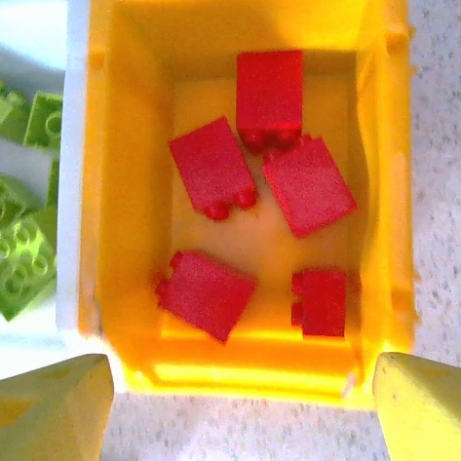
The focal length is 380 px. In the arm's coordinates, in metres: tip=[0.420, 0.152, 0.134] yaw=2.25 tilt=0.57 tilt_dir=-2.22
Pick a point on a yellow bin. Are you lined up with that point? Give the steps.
Yellow bin: at (235, 373)
Going straight down, the gripper lands at: (274, 313)
Offset right in the picture ~ -0.015 m
Offset up in the picture ~ -0.022 m
Picture right, in the arm's axes = (cos(yaw), sin(yaw)) = (cos(2.25), sin(2.25)) = (-0.628, 0.778)
Picture up, in the arm's axes = (-sin(yaw), cos(yaw)) = (-0.778, -0.628)
Move = offset right * picture right + offset up * picture up = -0.015 * (-0.628, 0.778) + (-0.022) * (-0.778, -0.628) = (0.027, 0.002) m
New position = tip + move = (0.420, 0.152) + (0.027, 0.002) = (0.447, 0.154) m
Distance to move = sqrt(0.027**2 + 0.002**2) = 0.027 m
Lined up (within 0.02 m)? 0.027 >= 0.02, so no
